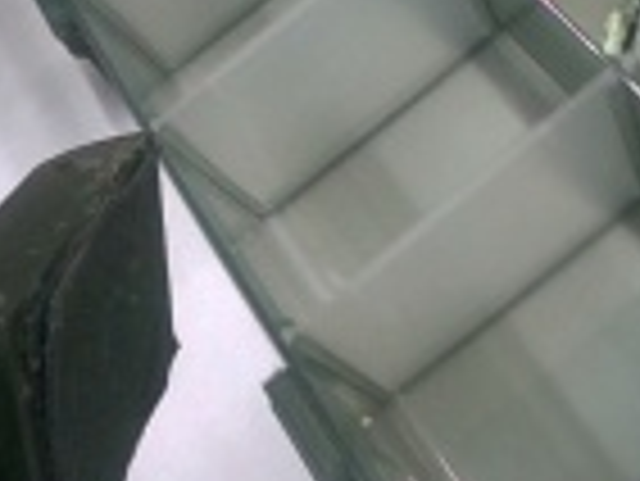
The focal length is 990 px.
pixel (x=265, y=2) z distance from camera: 22.9 centimeters
deeper object, pixel (x=170, y=115) vs pixel (x=11, y=111): pixel (x=11, y=111)
far object pixel (x=569, y=465) vs pixel (x=347, y=446): pixel (x=569, y=465)
pixel (x=533, y=6) depth estimate: 16.2 centimeters
distance camera to pixel (x=542, y=369): 17.1 centimeters
pixel (x=265, y=2) → pixel (x=542, y=369) length: 11.0 centimeters
